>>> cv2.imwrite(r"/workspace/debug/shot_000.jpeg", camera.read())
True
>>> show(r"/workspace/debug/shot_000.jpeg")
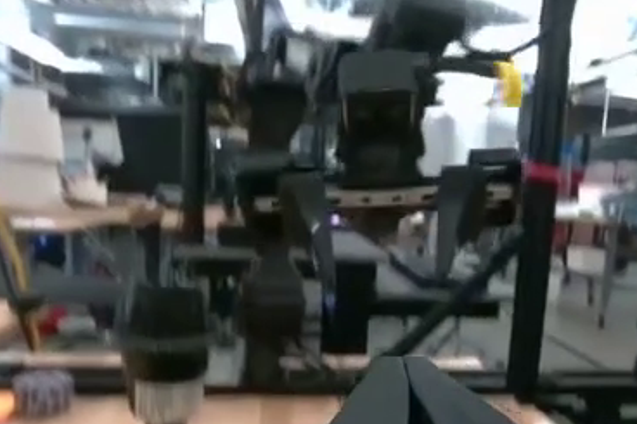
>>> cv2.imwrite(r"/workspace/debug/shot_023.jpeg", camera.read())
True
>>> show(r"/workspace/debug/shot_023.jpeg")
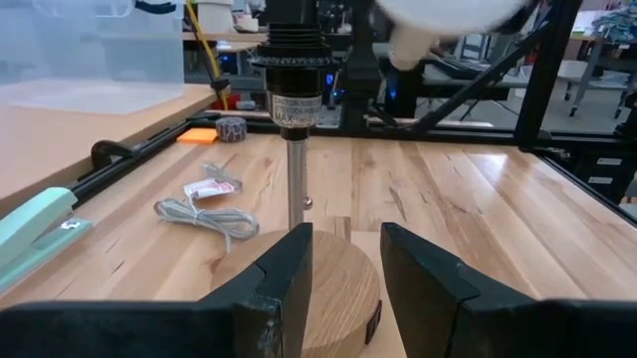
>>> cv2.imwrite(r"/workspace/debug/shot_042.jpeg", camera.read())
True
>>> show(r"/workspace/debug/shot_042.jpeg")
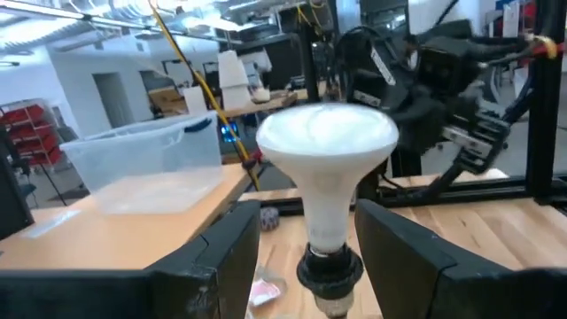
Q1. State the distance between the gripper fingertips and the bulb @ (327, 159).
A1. approximately 0.062 m

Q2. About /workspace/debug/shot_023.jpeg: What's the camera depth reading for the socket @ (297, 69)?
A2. approximately 0.190 m

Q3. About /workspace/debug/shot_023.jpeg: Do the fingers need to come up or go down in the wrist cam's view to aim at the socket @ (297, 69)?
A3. up

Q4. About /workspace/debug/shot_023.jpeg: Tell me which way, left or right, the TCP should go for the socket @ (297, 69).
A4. left

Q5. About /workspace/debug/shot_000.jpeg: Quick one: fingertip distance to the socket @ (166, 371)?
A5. approximately 0.161 m

